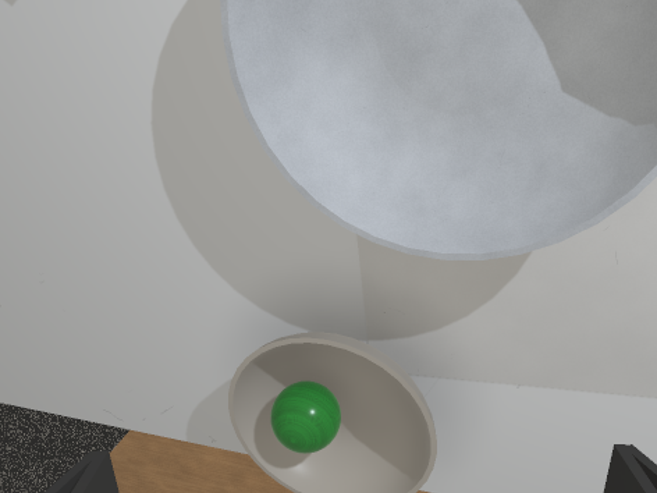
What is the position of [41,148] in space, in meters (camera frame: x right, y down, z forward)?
(-0.162, -0.055, 0.348)

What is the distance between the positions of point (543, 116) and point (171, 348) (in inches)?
10.27

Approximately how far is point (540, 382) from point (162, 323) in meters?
0.227

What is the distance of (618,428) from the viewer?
0.306 meters

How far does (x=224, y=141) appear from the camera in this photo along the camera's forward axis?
1.013 ft

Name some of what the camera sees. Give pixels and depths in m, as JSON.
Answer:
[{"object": "ball", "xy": [305, 417], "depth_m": 0.316}, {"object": "bowl", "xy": [476, 77], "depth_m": 0.252}]

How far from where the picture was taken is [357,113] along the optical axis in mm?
269

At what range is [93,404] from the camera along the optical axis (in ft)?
1.423

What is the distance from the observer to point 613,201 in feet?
0.721

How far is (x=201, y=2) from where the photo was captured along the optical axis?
0.926 feet

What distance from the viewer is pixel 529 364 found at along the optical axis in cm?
30.6

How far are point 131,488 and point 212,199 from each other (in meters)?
1.754

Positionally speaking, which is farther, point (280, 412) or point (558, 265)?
point (280, 412)

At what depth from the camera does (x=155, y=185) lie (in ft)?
1.097

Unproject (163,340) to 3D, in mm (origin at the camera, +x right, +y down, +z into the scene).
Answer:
(-105, 60, 384)

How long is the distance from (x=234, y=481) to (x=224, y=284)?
1458 mm
